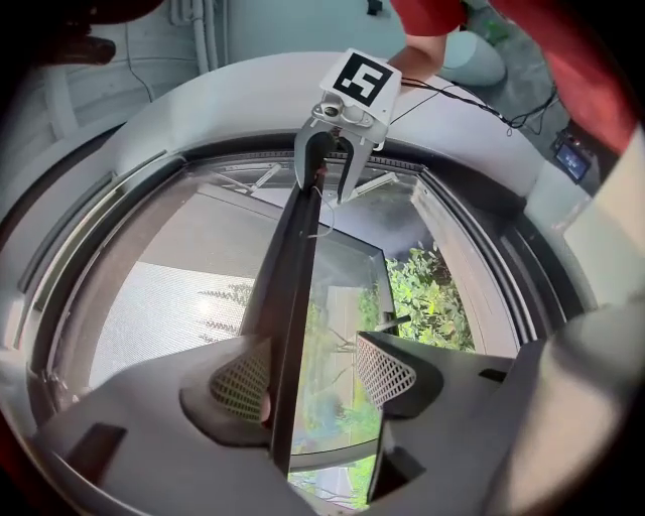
How far does pixel x=418, y=182 lie from the point of view of this shot? Tell me briefly.
I'd estimate 372 millimeters.
Pixel x=278, y=251 — depth? Tell me briefly.
It's about 123 millimeters away.
Would you say the bar at x=293, y=273 lies more than 230 millimeters from where the camera is?
no
Is pixel x=300, y=294 nearer than 55 millimeters to the camera or not?
no
pixel x=440, y=210 or pixel x=233, y=196 nearer to camera
Tell me briefly.
Pixel x=440, y=210.
